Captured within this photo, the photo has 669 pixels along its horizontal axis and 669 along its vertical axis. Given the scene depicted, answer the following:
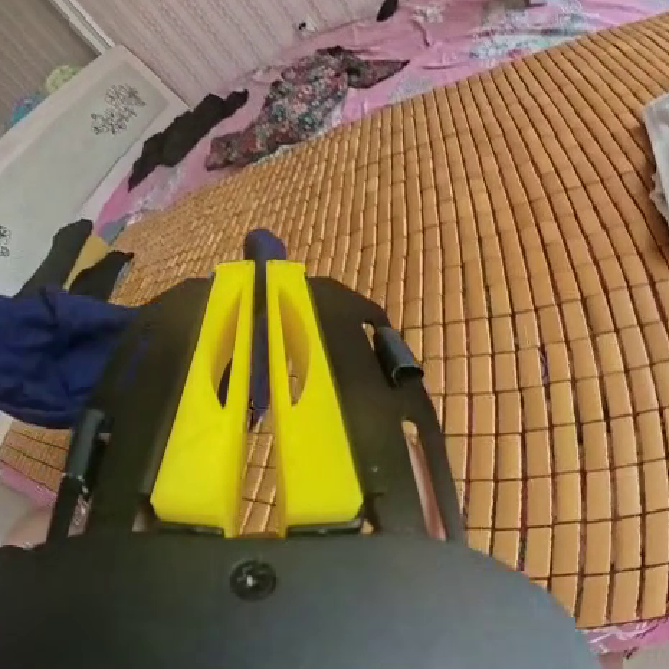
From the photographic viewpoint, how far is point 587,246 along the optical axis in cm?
37.1

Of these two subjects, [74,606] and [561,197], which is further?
[561,197]

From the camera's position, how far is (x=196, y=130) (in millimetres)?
1348

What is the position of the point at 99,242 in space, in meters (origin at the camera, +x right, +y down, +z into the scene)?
(-0.598, -0.223, 0.895)

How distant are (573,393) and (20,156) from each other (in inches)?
67.40

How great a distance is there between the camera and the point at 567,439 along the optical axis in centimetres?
29.8

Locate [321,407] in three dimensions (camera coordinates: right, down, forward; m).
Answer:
(-0.002, 0.014, 0.078)

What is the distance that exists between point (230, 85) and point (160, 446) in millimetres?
1969

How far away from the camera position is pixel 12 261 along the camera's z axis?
3.492ft

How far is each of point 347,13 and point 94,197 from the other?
1.37m

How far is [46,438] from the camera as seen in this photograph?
2.198 feet

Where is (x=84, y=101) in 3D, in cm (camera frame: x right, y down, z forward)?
(-106.9, -99.3, 132.0)

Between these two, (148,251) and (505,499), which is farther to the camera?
(148,251)

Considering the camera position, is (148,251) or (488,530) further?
(148,251)

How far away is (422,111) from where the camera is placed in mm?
661

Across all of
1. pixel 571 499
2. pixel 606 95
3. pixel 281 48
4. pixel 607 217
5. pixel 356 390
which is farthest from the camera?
pixel 281 48

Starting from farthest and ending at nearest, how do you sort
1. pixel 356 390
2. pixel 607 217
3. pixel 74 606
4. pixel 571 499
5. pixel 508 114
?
1. pixel 508 114
2. pixel 607 217
3. pixel 571 499
4. pixel 356 390
5. pixel 74 606

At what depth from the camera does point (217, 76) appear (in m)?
1.70

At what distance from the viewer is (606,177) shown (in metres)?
0.39

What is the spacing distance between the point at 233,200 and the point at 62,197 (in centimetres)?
91.4

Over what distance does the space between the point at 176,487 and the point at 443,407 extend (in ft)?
1.10

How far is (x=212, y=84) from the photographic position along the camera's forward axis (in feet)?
5.68

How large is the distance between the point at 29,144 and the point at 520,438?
172.0cm
